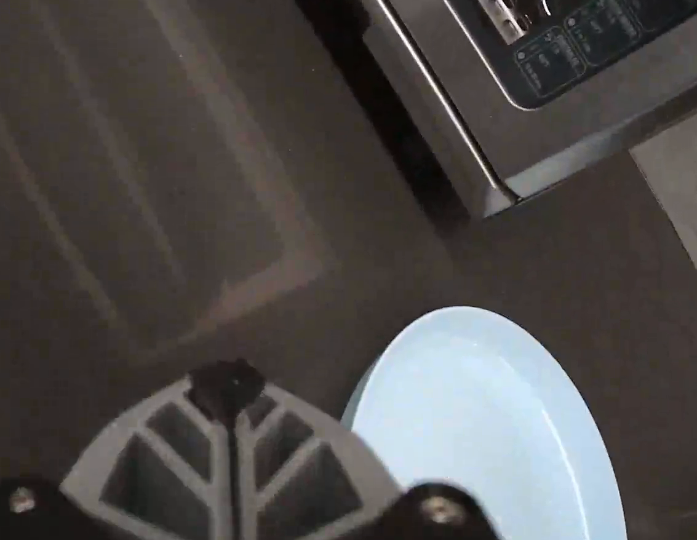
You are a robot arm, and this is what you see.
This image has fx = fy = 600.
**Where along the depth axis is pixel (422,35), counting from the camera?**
25.3cm from the camera.

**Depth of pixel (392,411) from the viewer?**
It's 23.2cm away.

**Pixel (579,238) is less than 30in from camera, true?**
yes

